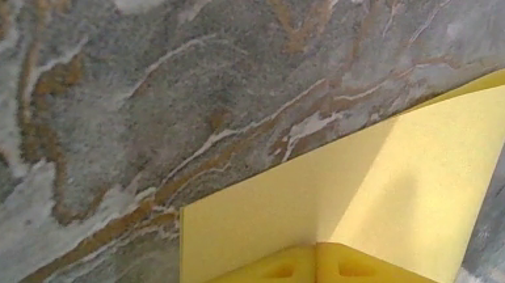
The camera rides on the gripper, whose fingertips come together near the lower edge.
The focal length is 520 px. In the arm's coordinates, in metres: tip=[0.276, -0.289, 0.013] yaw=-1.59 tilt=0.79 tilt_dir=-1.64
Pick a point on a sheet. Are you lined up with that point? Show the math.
Sheet: pixel (377, 189)
Spot straight below the gripper: (305, 268)
Error right in the picture ≈ 0.019 m
Error up in the picture ≈ 0.007 m
Picture right, in the arm's axes = (cos(yaw), sin(yaw)) = (cos(-1.59), sin(-1.59)) = (-0.019, -1.000)
Picture up, in the arm's axes = (-sin(yaw), cos(yaw)) = (1.000, -0.019)
Move = error right · picture right + error up · picture up = 0.019 · (-0.019, -1.000) + 0.007 · (1.000, -0.019) = (0.007, -0.019) m
Goal = tip + move = (0.276, -0.289) + (0.007, -0.019) = (0.283, -0.308) m
Distance to move = √(0.007² + (-0.019)²) = 0.02025 m
Lined up (within 0.02 m)? 0.02025 ≥ 0.02, so no
